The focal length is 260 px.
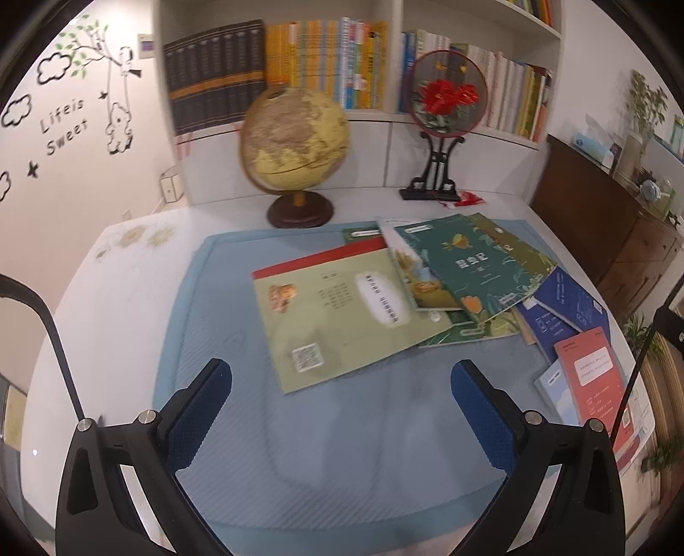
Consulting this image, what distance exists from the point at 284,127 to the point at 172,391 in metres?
0.383

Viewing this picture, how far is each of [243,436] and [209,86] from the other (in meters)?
0.609

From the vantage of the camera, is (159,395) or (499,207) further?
(499,207)

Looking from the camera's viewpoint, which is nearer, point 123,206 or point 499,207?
point 499,207

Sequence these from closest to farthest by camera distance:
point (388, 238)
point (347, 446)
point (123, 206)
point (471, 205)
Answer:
1. point (347, 446)
2. point (388, 238)
3. point (471, 205)
4. point (123, 206)

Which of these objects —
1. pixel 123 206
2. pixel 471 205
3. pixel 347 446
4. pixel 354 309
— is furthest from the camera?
pixel 123 206

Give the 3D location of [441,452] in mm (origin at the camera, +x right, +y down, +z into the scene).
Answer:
(108, 176, 220)

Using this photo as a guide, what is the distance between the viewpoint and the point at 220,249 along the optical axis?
431mm

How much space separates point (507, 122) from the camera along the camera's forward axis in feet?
1.667

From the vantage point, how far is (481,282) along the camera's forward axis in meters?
0.357

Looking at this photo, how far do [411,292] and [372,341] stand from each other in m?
0.086

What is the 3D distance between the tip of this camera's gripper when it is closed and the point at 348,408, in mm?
161

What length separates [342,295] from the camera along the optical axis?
1.145 feet

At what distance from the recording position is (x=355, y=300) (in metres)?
0.344

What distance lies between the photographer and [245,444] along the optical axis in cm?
22.5

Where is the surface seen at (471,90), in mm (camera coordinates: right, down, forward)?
(274, -402, 379)

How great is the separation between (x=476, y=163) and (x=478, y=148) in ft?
0.147

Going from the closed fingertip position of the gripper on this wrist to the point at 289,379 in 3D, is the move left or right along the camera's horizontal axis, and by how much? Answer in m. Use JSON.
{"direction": "left", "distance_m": 0.055}

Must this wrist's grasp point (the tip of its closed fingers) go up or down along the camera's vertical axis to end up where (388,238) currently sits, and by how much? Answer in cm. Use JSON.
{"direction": "up", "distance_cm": 11.1}

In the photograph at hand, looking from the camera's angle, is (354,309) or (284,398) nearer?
(284,398)

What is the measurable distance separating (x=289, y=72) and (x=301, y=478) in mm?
669

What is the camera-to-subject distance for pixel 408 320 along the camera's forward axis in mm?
319

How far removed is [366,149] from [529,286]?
1.436 ft

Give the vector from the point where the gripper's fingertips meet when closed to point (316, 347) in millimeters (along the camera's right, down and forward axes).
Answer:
(-26, 38, 171)

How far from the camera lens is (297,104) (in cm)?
31.5

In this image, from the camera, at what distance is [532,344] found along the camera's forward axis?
300 millimetres

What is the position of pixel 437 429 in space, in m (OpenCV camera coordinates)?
(0.107, 0.156, 0.238)
